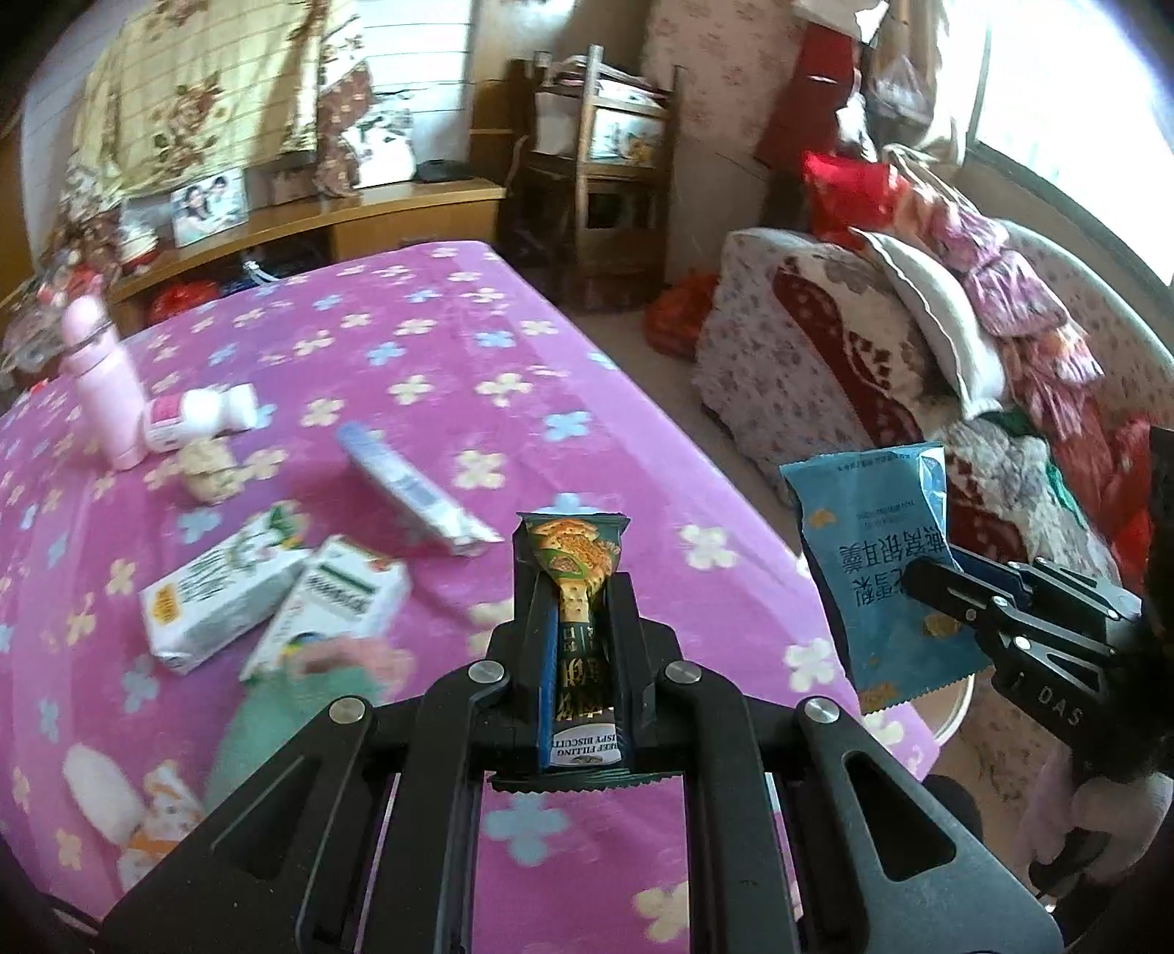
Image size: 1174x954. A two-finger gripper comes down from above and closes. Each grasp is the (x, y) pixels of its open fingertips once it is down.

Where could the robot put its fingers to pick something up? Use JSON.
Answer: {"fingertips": [[372, 537], [434, 480]]}

